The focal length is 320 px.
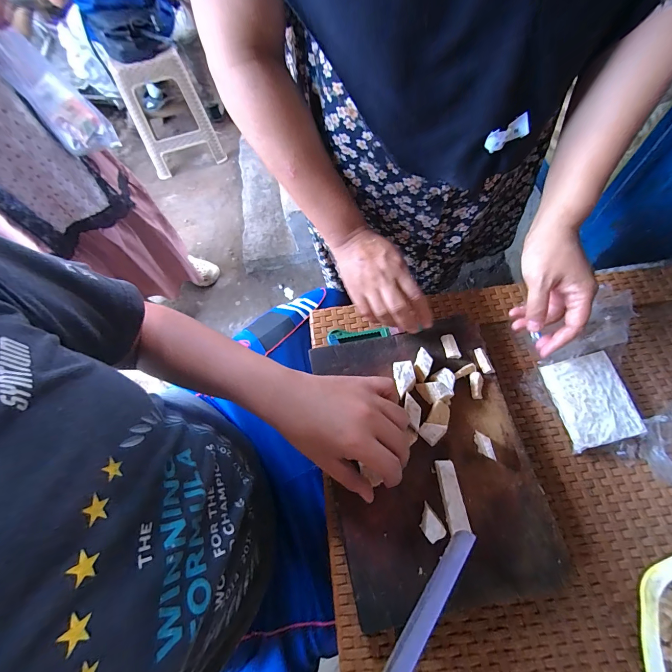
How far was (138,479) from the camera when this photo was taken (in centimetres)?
23.9

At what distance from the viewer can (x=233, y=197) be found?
63.37 inches

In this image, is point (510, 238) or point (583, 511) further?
point (510, 238)

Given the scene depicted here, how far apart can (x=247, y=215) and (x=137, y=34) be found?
751mm

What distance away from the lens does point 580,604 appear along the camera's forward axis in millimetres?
336

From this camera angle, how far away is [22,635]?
160 millimetres

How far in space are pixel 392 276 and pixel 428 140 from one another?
0.469ft

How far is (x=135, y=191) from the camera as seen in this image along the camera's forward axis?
3.486 ft

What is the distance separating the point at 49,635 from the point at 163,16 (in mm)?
1895

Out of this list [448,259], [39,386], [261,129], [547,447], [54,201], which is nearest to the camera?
[39,386]

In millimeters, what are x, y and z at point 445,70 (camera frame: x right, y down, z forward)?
(94, -229, 274)

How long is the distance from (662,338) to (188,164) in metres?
2.02

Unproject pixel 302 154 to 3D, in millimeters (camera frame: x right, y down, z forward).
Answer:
(-37, -203, 357)

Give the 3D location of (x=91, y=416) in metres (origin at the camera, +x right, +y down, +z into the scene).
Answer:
(-0.173, 0.057, 0.224)

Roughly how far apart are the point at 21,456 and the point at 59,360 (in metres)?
0.07

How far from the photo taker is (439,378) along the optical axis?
0.39 meters

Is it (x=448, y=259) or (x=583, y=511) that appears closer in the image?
(x=583, y=511)

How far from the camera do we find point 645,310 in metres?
0.46

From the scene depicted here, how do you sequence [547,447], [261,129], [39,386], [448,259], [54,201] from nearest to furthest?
1. [39,386]
2. [261,129]
3. [547,447]
4. [448,259]
5. [54,201]

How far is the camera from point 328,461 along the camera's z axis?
326mm

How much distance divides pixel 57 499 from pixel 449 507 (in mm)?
326

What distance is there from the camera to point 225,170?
170.5cm

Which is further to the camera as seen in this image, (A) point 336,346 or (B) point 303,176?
(A) point 336,346
